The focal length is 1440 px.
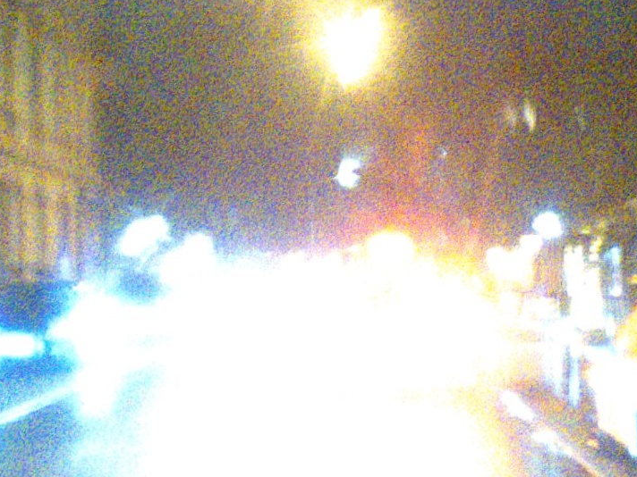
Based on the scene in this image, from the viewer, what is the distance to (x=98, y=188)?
49.4 m

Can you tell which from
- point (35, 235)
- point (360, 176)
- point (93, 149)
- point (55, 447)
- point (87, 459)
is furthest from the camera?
point (360, 176)

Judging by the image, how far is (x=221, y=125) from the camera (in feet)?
205

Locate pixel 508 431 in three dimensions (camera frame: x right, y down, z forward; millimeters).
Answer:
(1913, 1864, 14435)

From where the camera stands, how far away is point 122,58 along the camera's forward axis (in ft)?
163

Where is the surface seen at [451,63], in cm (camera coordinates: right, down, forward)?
(575, -718, 6234)

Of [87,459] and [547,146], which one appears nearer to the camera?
[87,459]

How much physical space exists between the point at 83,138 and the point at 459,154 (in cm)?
2062

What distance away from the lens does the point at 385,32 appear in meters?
64.0

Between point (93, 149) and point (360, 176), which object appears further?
point (360, 176)

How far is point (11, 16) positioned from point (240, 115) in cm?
2431

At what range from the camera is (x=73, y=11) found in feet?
153

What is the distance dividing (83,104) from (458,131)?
19.9 meters

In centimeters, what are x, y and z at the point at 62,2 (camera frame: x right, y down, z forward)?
(-786, -693, 4527)

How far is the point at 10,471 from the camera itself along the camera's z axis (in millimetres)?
11638

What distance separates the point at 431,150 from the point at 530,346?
137ft

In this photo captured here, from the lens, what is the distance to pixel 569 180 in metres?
51.4

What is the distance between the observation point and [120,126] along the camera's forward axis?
176ft

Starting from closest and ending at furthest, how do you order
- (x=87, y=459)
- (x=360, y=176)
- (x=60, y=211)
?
(x=87, y=459)
(x=60, y=211)
(x=360, y=176)

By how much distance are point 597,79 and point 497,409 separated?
28574 mm

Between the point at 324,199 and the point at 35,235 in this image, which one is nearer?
the point at 35,235

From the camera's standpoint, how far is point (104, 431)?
48.1 ft

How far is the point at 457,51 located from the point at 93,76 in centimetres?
1916
